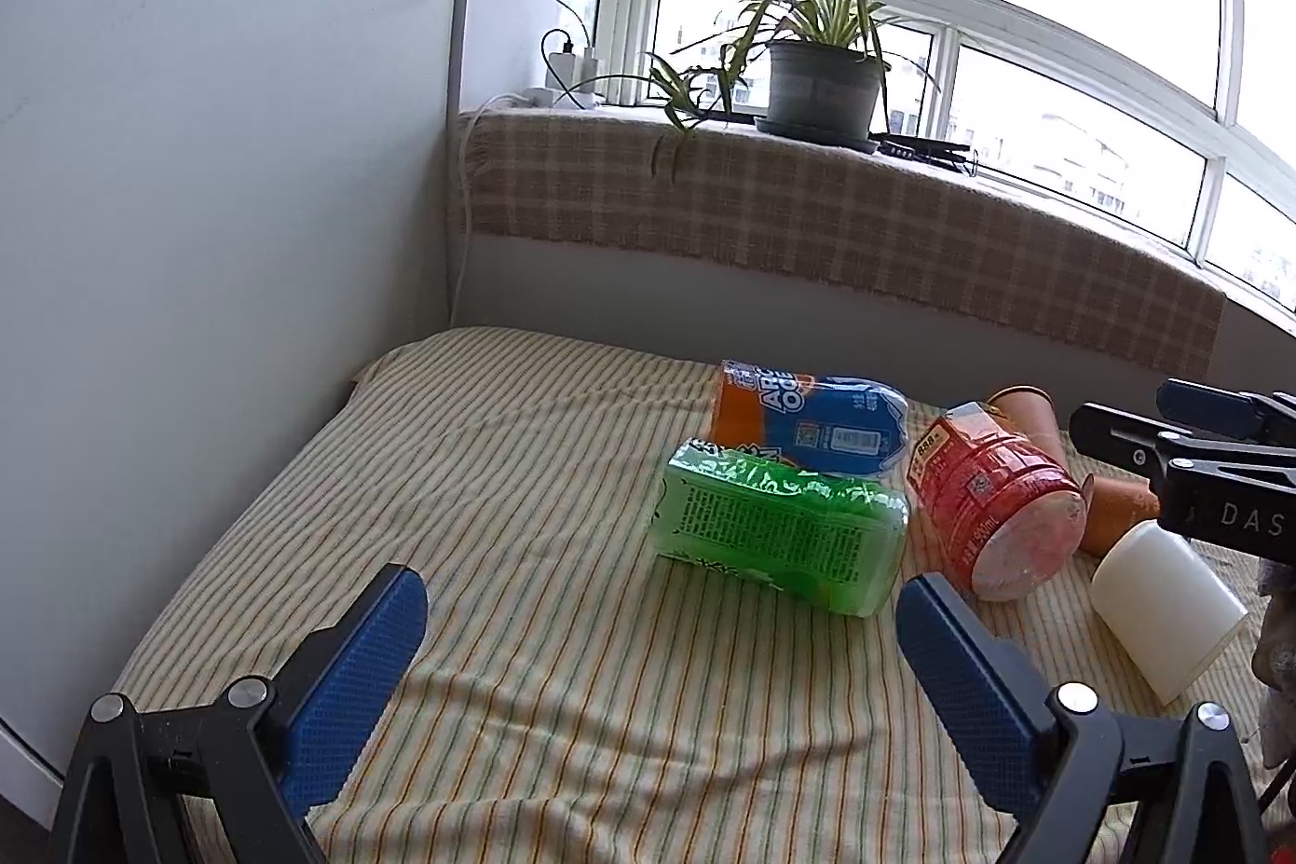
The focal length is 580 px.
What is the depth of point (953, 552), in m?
0.271
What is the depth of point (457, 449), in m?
0.351
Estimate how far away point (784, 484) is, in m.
0.261
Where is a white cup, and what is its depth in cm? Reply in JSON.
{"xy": [1138, 577], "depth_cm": 22.6}
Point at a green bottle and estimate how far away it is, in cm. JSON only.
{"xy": [822, 539], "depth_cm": 24.2}
